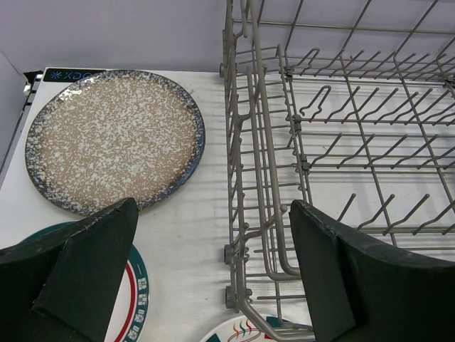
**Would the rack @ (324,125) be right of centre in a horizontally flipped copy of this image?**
No

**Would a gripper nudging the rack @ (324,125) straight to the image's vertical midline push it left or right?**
Left

